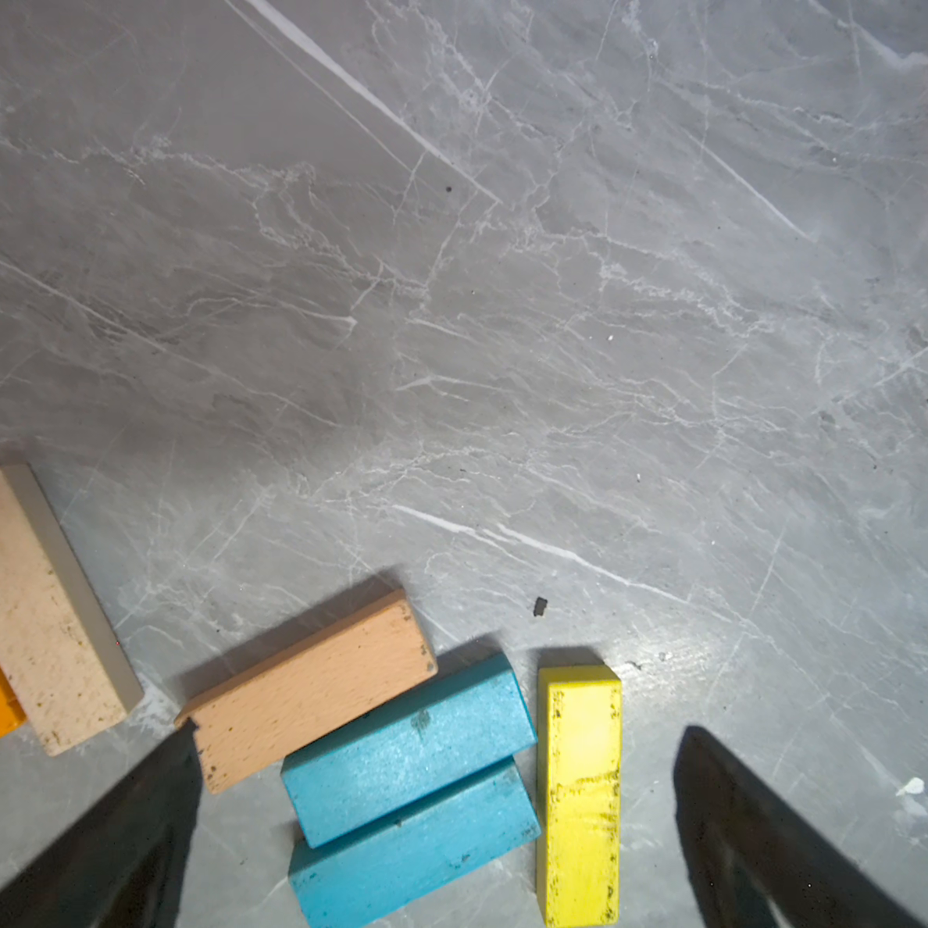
- end effector to the yellow block at (x=576, y=691) axial (meters): 0.08
- the yellow block at (x=576, y=691) left or right of hand: right
